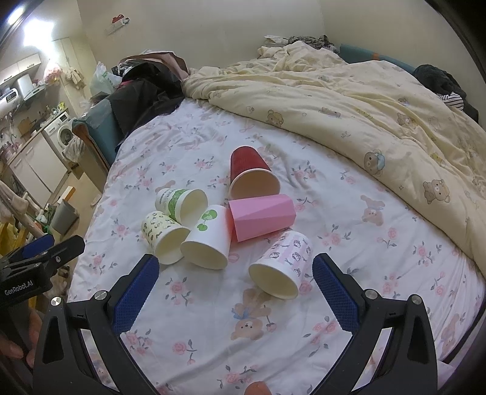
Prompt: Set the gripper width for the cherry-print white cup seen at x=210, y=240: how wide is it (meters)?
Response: 0.060 meters

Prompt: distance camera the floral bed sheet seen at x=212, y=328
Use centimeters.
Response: 21.1 centimeters

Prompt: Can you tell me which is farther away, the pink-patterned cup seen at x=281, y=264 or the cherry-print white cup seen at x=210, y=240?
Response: the cherry-print white cup

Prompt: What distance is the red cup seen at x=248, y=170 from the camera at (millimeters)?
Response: 290 millimeters

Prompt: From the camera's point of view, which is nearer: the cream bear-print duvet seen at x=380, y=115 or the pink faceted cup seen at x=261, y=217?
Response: the pink faceted cup

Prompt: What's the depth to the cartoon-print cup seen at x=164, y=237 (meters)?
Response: 0.256 meters

